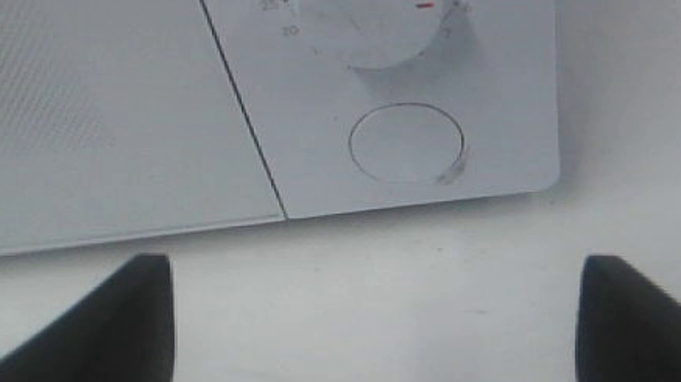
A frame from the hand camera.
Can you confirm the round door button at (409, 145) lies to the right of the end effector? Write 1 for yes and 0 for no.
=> 1
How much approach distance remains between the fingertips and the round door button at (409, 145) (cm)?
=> 11.8 cm
